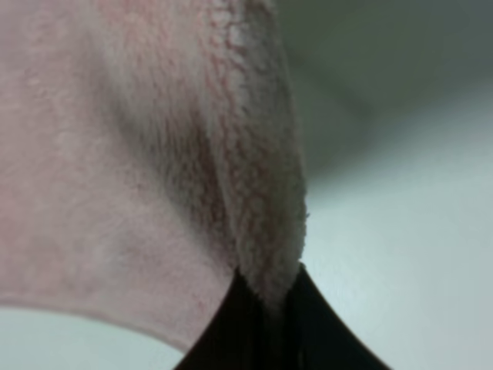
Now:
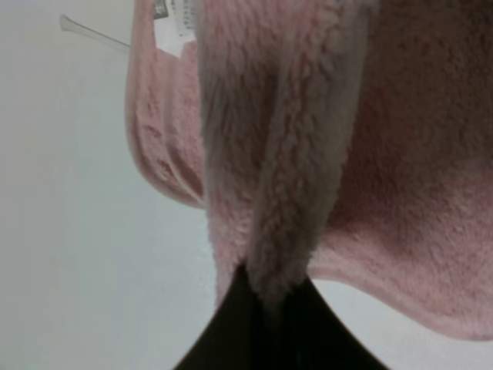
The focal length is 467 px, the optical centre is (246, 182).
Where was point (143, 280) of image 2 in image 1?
out of view
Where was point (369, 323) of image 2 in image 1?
[109, 349]
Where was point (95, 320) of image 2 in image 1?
out of view
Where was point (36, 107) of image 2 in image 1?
out of view
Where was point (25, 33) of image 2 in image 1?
out of view
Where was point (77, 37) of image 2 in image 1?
out of view
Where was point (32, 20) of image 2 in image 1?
out of view
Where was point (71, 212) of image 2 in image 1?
out of view
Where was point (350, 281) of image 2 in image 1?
[73, 312]
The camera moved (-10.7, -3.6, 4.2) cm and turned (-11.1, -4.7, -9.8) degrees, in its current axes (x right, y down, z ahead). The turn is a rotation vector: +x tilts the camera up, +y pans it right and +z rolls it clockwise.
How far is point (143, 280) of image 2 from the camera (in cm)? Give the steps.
In image 1: out of view, so can't triangulate
Depth ≈ 23.5 cm
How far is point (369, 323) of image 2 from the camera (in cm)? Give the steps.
In image 1: (109, 349)
Lens distortion: small
Corrected for the turn = (109, 349) rotated by (11.1, 4.7, 9.8) degrees = (137, 230)
Disparity in x = 137 − 369 = -232 px
Pixels from centre = 137 − 246 = -109 px
Depth = (focal length × move right − pixels from centre × move ahead) / disparity = (467 × (-10.7) − (-109) × 4.2) / (-232) = (-4996.9 − (-457.8)) / (-232) = -4539.1 / (-232) = 19.6 cm
